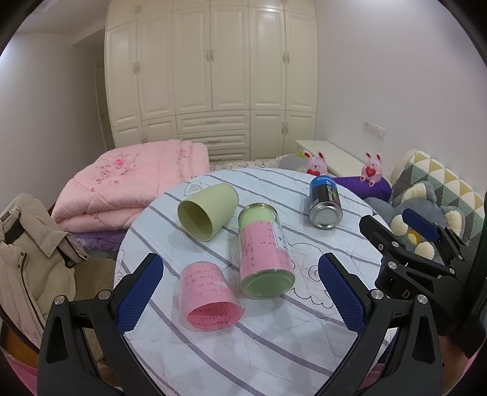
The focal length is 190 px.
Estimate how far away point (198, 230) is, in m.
0.334
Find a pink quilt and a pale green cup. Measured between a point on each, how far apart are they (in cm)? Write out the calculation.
Pink quilt: pixel (107, 196), depth ≈ 73.4 cm
Pale green cup: pixel (208, 209), depth ≈ 28.6 cm
Offset in the image plane ≈ 58.4 cm
Depth offset = 73.4 − 28.6 = 44.8 cm
Straight-line distance = √(offset in the image plane² + depth offset²) = √(58.4² + 44.8²) = 73.6 cm
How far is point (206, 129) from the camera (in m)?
1.897
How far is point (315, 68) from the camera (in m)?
1.609
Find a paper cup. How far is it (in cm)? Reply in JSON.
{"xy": [198, 300], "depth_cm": 16.4}
